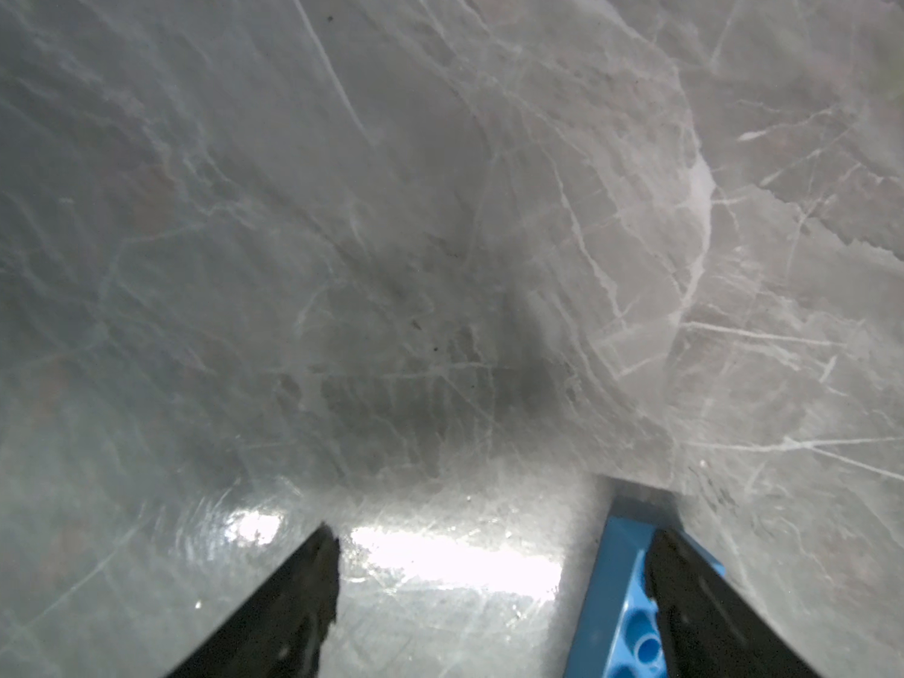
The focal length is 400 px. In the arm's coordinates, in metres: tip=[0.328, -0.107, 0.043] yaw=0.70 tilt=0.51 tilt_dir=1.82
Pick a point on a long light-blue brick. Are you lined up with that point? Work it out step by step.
Long light-blue brick: pixel (619, 586)
Where the gripper would land: (479, 492)
Error right in the image ≈ 0.040 m
Error up in the image ≈ -0.025 m
Image right, in the arm's axes = (cos(yaw), sin(yaw)) = (cos(0.70), sin(0.70)) = (0.765, 0.644)
Image up, in the arm's axes = (-sin(yaw), cos(yaw)) = (-0.644, 0.765)
Move = error right · image right + error up · image up = 0.040 · (0.765, 0.644) + (-0.025) · (-0.644, 0.765) = (0.047, 0.007) m
Target = tip + move = (0.328, -0.107) + (0.047, 0.007) = (0.375, -0.100) m
Length of the move = √(0.047² + 0.007²) = 0.048 m
Lined up (within 0.02 m)? 0.048 ≥ 0.02, so no
